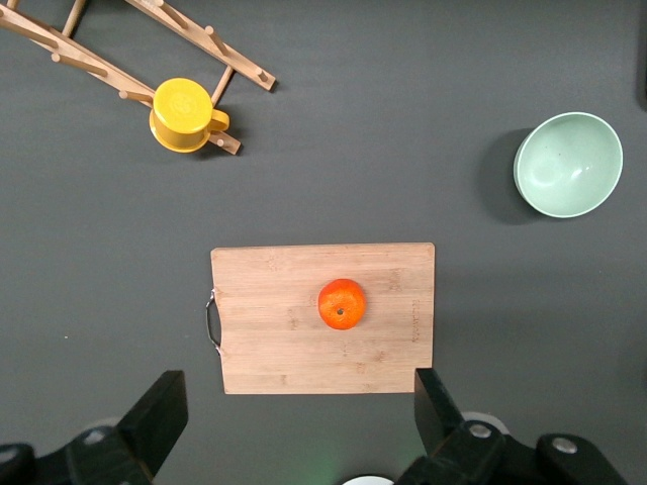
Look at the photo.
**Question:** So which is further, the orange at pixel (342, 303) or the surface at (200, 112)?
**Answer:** orange at pixel (342, 303)

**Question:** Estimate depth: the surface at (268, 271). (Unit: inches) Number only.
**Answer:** 23.1

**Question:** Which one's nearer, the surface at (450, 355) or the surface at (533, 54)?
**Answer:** surface at (533, 54)

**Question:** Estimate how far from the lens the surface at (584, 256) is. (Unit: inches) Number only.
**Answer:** 22.7

